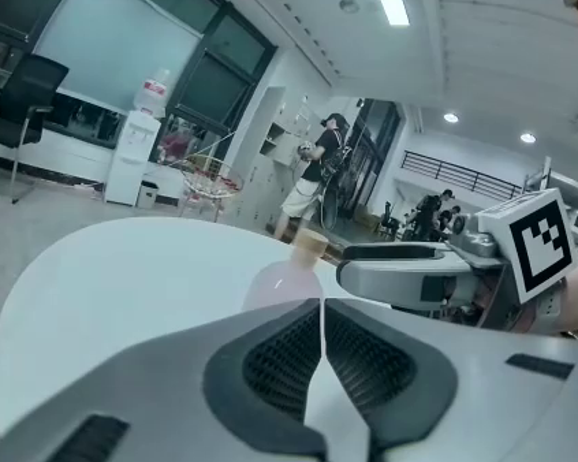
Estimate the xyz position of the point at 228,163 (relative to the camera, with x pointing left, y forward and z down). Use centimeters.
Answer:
(81.6, 264.1, -87.8)

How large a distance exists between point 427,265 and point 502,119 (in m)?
3.300

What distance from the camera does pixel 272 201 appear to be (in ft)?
8.976

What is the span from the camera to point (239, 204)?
95.38 inches

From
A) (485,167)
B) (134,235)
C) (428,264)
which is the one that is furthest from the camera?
(485,167)

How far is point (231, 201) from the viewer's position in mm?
2331

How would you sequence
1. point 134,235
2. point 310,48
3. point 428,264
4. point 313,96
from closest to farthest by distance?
point 428,264, point 134,235, point 310,48, point 313,96

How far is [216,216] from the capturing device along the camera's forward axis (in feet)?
6.498

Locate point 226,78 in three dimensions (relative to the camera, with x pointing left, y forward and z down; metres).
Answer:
(0.882, 2.233, -1.925)

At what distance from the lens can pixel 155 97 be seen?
4.825 ft

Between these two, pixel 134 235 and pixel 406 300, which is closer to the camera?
pixel 406 300

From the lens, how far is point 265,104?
7.476 feet

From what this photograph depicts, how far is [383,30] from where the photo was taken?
1535 mm

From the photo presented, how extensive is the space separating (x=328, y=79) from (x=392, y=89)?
1114 mm

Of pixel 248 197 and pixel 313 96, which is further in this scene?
pixel 313 96

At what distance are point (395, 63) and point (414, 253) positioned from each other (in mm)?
3161

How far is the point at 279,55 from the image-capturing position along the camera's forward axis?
7.477 feet

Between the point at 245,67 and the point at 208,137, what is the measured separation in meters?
1.101

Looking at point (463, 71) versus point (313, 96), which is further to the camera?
point (313, 96)

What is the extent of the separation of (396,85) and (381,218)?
4306 mm

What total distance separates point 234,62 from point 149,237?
293.5 cm

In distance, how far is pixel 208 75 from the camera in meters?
2.077

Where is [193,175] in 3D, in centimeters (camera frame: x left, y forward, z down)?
(114.1, 232.0, -62.2)
